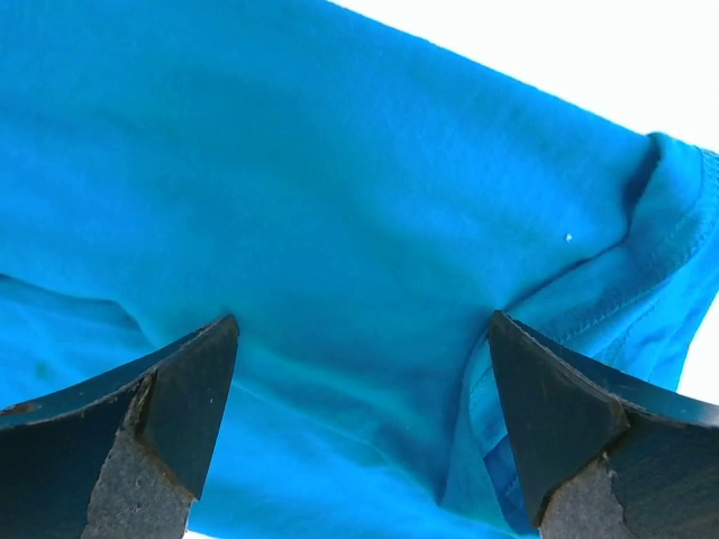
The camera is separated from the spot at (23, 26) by 12.3 centimeters.
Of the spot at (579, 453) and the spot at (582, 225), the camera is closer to the spot at (579, 453).
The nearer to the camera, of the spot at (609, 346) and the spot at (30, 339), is the spot at (609, 346).
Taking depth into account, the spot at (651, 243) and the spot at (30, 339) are 21.8 centimeters apart.
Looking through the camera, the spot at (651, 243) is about 12.8 centimeters away.
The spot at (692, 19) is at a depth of 11.9 centimeters.
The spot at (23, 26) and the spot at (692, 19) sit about 18.6 centimeters from each other.
